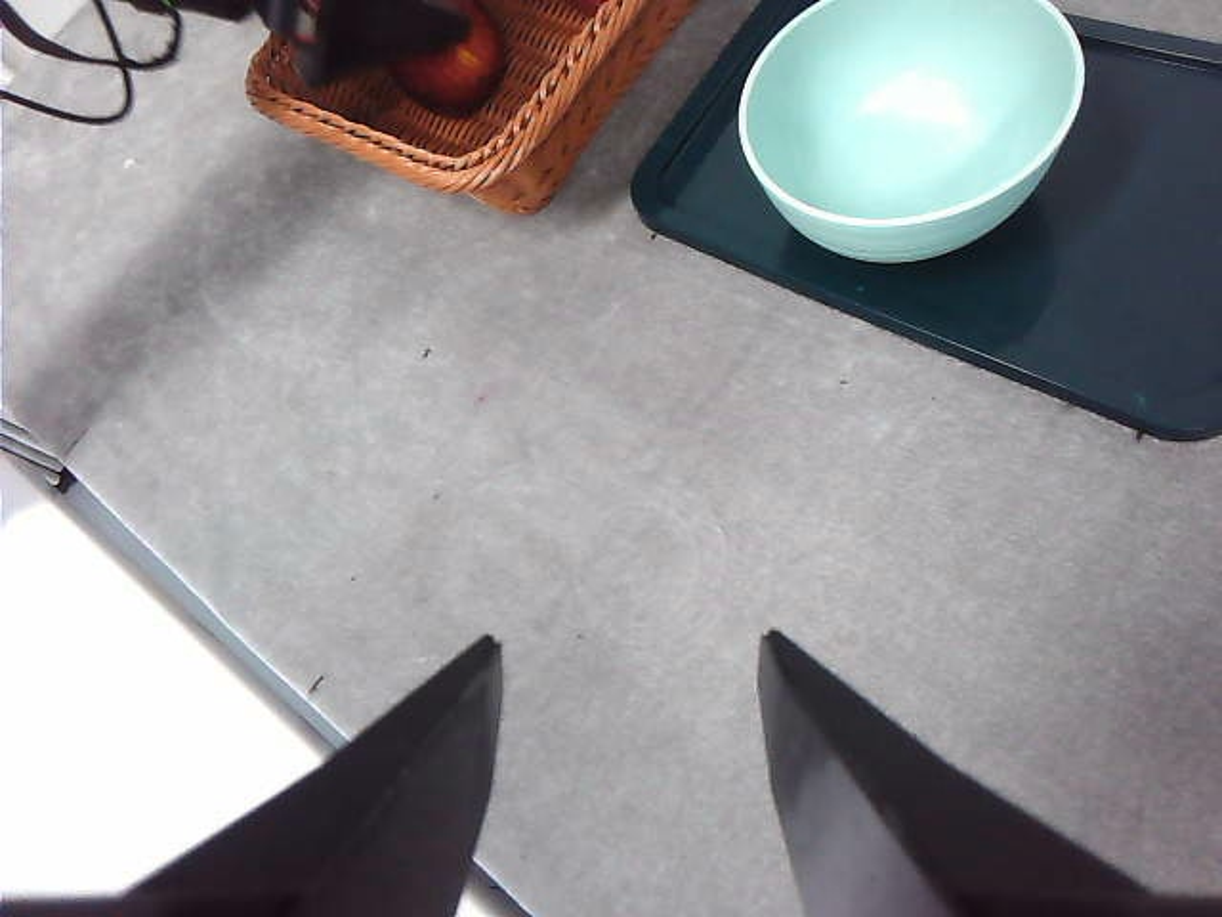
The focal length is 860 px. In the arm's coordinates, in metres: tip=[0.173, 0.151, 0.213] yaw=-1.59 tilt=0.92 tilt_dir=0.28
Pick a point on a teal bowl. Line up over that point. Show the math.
Teal bowl: pixel (911, 119)
Going straight down, the gripper lands at: (832, 808)
Gap right in the image ≈ 0.065 m
Gap up in the image ≈ 0.268 m
Image right, in the arm's axes = (cos(yaw), sin(yaw)) = (cos(-1.59), sin(-1.59)) = (-0.019, -1.000)
Image up, in the arm's axes = (-sin(yaw), cos(yaw)) = (1.000, -0.019)
Move = gap right × image right + gap up × image up = 0.065 × (-0.019, -1.000) + 0.268 × (1.000, -0.019) = (0.267, -0.070) m
New position = tip + move = (0.173, 0.151) + (0.267, -0.070) = (0.440, 0.081) m
Length of the move = √(0.267² + (-0.070)²) = 0.276 m
Lined up to begin with (within 0.02 m)? 0.276 ≥ 0.02, so no
